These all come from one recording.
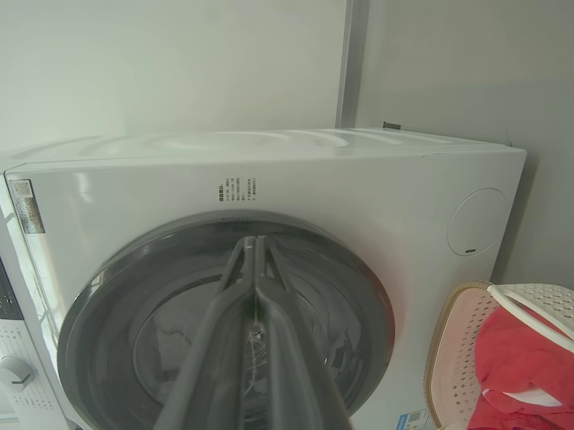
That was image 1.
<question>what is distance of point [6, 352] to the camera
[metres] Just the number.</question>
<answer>0.421</answer>
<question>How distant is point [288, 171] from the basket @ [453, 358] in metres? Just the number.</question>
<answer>0.396</answer>
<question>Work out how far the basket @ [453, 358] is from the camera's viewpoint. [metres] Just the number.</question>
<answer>0.465</answer>
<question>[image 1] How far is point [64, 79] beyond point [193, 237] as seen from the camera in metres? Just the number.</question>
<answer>0.429</answer>
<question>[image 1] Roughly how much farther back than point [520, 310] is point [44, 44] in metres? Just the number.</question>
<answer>0.413</answer>
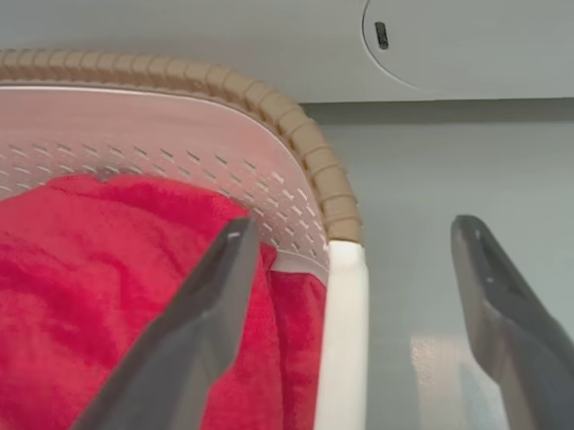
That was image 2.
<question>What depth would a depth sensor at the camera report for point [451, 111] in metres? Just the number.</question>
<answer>0.290</answer>
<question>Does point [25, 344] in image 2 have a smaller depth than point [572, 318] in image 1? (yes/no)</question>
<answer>yes</answer>
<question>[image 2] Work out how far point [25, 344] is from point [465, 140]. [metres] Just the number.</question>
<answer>0.234</answer>
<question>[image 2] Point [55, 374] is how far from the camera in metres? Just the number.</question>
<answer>0.180</answer>
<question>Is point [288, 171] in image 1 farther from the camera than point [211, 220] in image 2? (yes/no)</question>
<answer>yes</answer>
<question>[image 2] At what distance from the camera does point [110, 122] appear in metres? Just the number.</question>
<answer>0.213</answer>
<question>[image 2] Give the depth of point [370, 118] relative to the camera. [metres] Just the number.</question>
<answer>0.305</answer>
